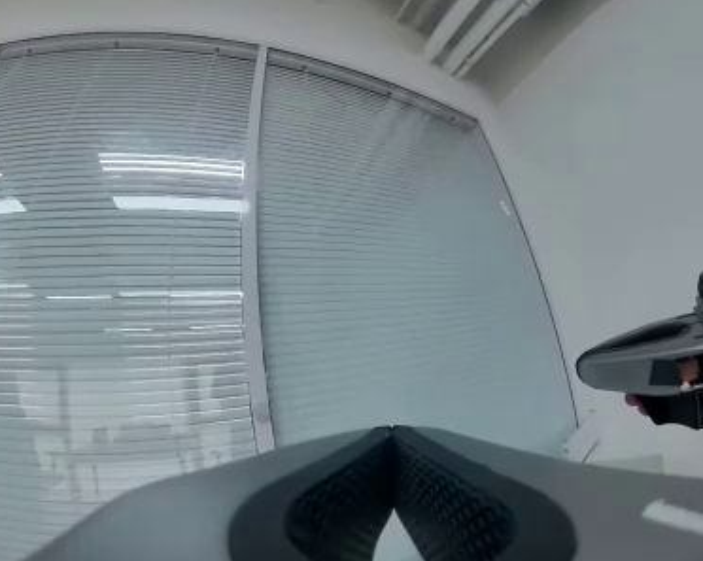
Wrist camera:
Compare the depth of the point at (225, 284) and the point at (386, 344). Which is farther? the point at (386, 344)
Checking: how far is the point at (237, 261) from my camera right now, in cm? about 62.2 centimeters
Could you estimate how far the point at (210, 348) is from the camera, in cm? about 54.6 centimeters
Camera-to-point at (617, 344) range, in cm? about 18.1 centimeters
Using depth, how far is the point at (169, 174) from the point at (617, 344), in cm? about 85.5 centimeters
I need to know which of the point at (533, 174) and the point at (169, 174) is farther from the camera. the point at (533, 174)
